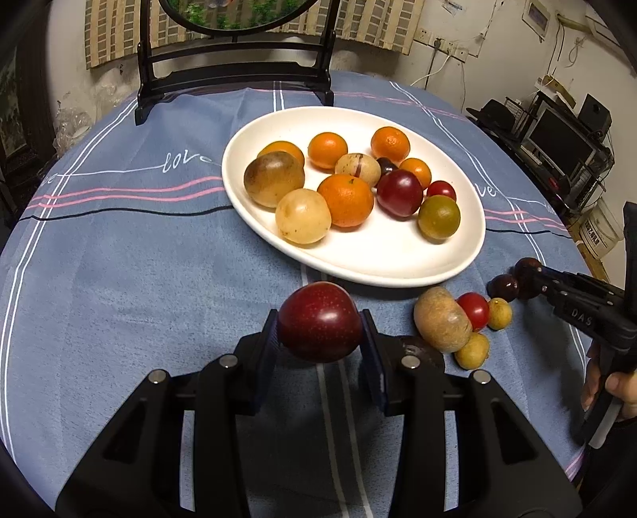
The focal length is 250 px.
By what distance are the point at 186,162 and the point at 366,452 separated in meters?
0.278

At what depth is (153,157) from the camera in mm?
222

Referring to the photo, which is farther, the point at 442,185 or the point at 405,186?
the point at 442,185

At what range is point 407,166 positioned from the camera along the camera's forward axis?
0.221 metres

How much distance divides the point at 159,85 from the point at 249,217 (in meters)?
0.411

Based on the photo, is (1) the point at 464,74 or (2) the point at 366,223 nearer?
(2) the point at 366,223

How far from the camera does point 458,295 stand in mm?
177

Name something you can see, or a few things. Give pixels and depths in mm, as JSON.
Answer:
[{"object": "black stand", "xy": [235, 76], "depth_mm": 345}, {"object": "white plate", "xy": [398, 263], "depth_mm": 182}, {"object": "red tomato", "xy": [474, 311], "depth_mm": 144}, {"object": "brown pear-like fruit", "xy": [442, 319], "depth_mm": 126}, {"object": "dark red plum", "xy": [321, 321], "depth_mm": 95}]

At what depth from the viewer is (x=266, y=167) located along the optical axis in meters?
0.162

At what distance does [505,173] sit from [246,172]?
17.48 inches

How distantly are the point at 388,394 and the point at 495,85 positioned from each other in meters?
1.661

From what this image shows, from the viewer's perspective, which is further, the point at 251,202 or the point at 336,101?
the point at 336,101

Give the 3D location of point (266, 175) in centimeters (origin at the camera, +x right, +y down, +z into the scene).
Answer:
(-3.6, -5.4, 16.3)

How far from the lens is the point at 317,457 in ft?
0.327

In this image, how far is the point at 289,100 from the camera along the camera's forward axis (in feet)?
1.212

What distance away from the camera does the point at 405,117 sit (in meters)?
0.377

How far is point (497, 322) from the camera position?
0.153 metres

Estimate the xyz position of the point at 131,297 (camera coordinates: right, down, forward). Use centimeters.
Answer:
(-13.0, 3.2, 13.2)
